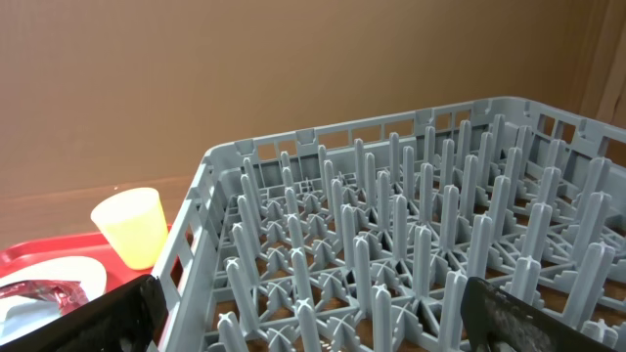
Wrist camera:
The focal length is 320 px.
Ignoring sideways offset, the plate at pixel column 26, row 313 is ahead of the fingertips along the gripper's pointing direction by 17.0 centimetres.
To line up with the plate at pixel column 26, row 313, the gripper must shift left.
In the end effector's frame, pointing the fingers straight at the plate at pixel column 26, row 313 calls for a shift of 30.3 centimetres to the left and 20.3 centimetres down.
